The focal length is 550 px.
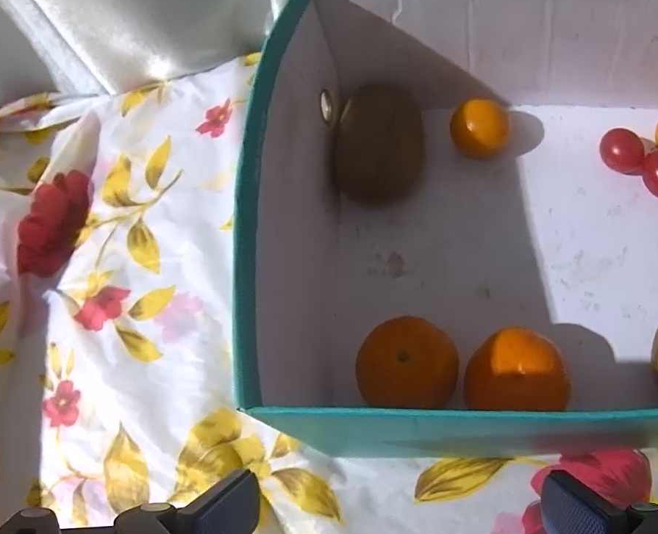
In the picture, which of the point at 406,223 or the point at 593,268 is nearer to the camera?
the point at 593,268

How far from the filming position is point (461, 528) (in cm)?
21.8

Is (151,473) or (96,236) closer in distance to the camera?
(151,473)

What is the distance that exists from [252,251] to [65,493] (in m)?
0.200

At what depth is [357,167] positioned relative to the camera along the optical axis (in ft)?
0.898

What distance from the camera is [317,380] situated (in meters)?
0.234

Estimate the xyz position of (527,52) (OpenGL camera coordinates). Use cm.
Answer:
(10.3, 11.9, -26.9)

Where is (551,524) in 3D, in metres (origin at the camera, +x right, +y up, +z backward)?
(0.055, -0.064, -0.120)

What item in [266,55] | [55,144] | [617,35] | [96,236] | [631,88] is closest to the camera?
[266,55]

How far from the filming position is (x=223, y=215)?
12.59 inches

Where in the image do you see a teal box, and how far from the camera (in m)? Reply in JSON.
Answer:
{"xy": [544, 424], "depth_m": 0.138}

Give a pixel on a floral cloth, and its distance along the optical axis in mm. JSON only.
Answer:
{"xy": [29, 302], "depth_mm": 328}

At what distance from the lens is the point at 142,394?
0.281 metres

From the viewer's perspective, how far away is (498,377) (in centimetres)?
20.9

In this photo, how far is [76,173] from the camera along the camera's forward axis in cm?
36.6

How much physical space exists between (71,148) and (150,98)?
0.068 m

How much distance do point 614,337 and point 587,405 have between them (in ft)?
0.122

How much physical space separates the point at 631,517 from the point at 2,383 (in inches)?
13.62

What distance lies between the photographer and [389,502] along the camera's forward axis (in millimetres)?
230

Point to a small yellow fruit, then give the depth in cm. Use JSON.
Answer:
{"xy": [479, 128], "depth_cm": 27.6}
